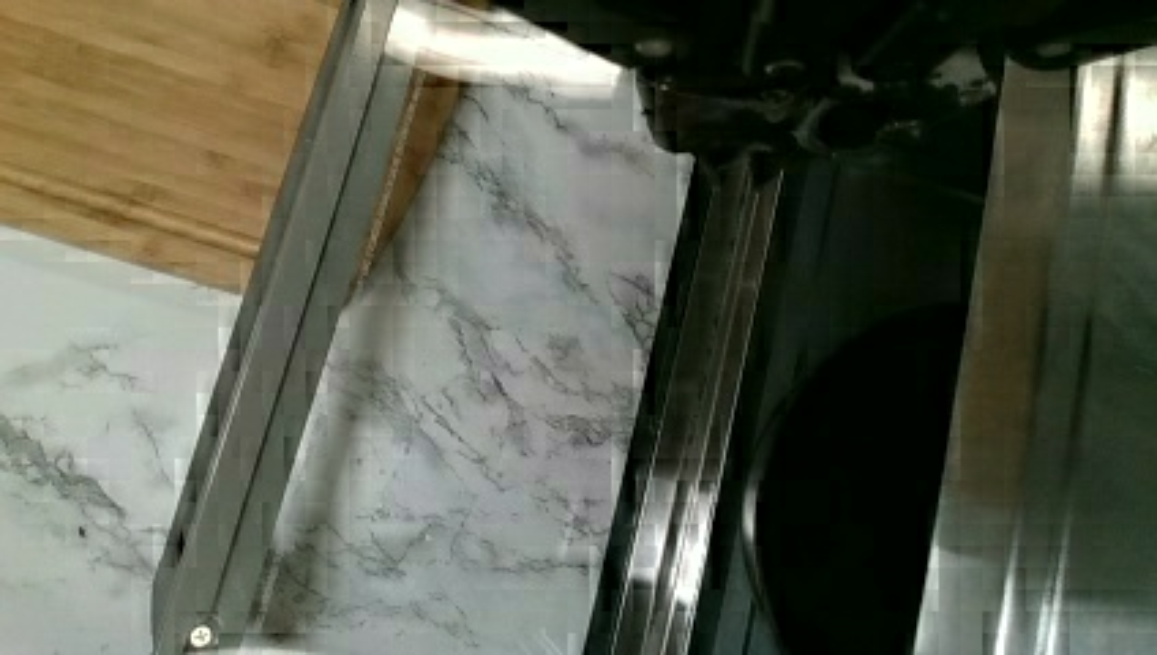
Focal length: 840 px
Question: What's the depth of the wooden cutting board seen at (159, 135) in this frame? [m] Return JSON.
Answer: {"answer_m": 0.354}

